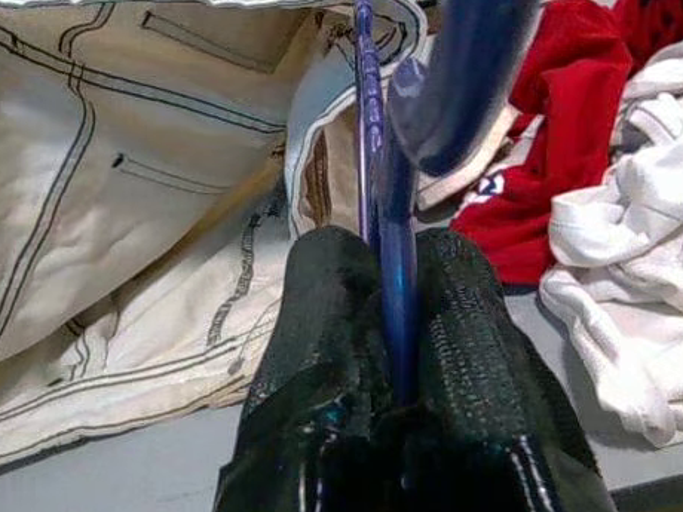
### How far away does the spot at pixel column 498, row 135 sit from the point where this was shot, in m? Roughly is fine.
~0.41 m.

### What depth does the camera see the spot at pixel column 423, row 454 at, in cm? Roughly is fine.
~6 cm.

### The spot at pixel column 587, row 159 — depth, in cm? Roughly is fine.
~33 cm.

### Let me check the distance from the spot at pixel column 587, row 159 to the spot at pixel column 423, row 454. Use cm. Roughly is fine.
~31 cm.

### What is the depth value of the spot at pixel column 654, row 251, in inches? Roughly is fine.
~10 in.

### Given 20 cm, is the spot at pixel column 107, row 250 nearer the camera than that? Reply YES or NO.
NO.

